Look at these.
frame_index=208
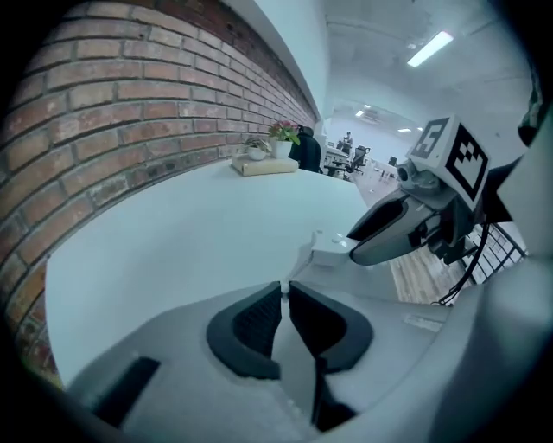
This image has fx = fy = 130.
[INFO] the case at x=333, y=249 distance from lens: 14.6 cm
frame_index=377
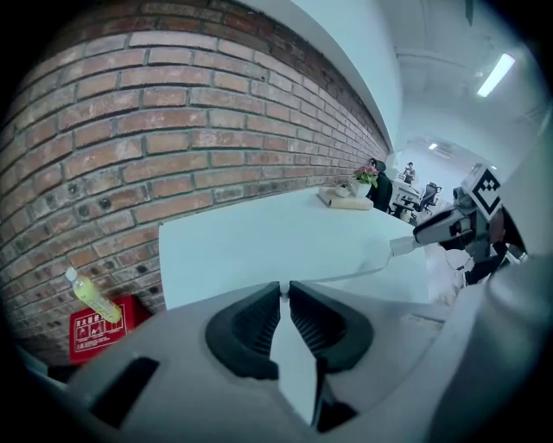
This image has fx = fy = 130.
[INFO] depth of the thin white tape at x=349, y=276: 22.8 cm
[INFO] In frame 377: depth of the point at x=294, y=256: 26.7 cm
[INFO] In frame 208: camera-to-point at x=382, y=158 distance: 397.4 cm
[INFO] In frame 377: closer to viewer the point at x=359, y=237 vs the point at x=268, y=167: the point at x=359, y=237
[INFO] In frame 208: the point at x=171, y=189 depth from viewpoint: 28.1 cm
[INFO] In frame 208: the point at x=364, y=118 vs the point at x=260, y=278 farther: the point at x=364, y=118
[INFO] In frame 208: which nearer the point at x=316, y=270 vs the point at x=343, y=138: the point at x=316, y=270
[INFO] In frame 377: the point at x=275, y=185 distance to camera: 54.6 cm
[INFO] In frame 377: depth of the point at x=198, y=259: 22.5 cm
